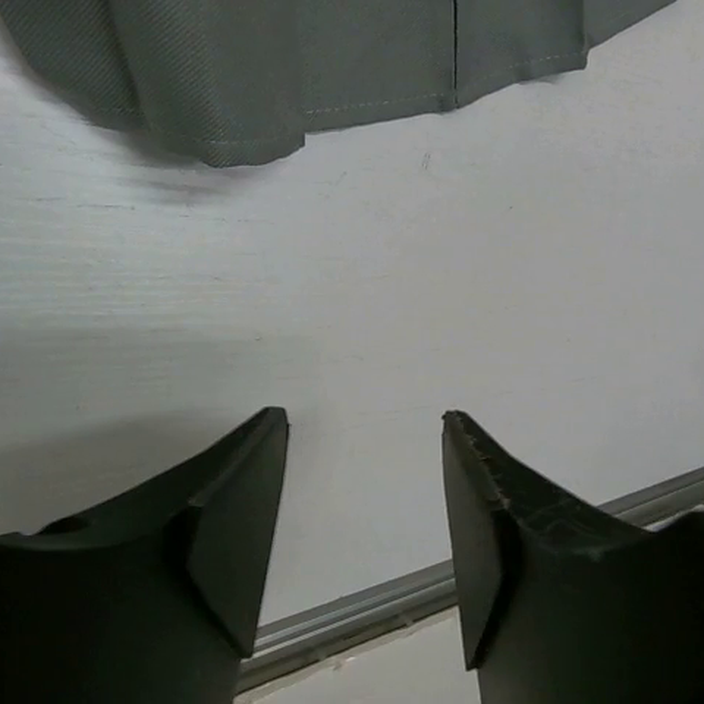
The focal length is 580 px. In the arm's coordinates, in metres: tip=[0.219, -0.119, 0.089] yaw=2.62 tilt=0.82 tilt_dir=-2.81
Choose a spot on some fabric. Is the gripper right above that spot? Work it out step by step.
Fabric: at (226, 79)
Going straight down, the gripper lands at: (243, 349)
Gap right in the picture ≈ -0.013 m
Gap up in the picture ≈ 0.086 m
Picture right, in the arm's axes = (cos(yaw), sin(yaw)) = (cos(2.62), sin(2.62)) = (-0.867, 0.498)
Picture up, in the arm's axes = (-sin(yaw), cos(yaw)) = (-0.498, -0.867)
Move = gap right × picture right + gap up × picture up = -0.013 × (-0.867, 0.498) + 0.086 × (-0.498, -0.867) = (-0.032, -0.081) m
Target = tip + move = (0.219, -0.119) + (-0.032, -0.081) = (0.187, -0.200) m
Distance to move = √((-0.032)² + (-0.081)²) = 0.087 m
Lined up (within 0.02 m)? 0.087 ≥ 0.02, so no
